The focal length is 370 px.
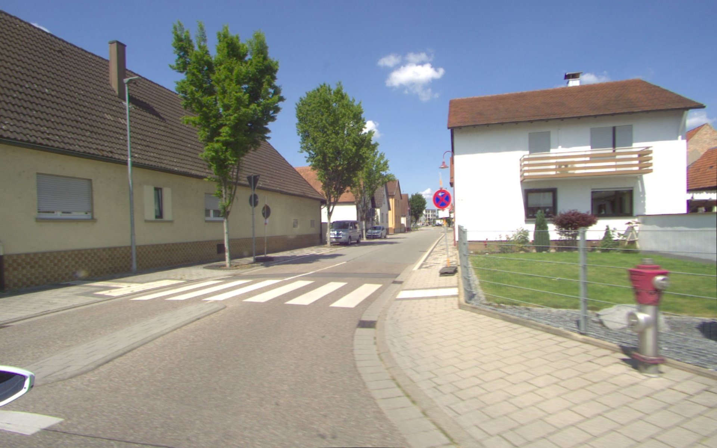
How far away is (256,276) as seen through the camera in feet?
39.9

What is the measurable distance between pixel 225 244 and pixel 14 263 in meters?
6.41

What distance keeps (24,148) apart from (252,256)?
10593mm

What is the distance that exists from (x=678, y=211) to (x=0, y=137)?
24645 millimetres

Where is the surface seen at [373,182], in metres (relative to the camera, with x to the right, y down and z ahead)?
(1.49, -4.82, 37.52)

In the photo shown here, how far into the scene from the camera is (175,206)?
1535cm

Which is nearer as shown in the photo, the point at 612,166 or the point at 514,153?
the point at 612,166

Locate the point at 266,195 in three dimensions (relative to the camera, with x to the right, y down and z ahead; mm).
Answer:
(-5726, -2109, 22808)

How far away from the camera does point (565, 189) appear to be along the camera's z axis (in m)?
17.7

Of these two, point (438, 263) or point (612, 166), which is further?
point (612, 166)

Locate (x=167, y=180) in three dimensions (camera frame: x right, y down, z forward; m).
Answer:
(-7.82, -1.99, 14.93)

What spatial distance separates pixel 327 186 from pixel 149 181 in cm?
1359

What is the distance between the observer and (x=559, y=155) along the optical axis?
17725 mm

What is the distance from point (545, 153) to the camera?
1798cm

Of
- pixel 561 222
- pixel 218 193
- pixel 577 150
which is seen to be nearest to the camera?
pixel 218 193

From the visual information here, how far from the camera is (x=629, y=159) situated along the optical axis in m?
15.9

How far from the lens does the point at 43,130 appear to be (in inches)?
421

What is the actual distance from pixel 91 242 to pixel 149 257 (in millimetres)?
2298

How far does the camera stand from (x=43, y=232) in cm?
1049

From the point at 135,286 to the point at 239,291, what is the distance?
3440 mm

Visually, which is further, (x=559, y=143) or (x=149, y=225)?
(x=559, y=143)

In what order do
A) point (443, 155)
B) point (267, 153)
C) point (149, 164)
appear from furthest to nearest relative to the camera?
point (267, 153)
point (443, 155)
point (149, 164)

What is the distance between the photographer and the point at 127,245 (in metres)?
13.1
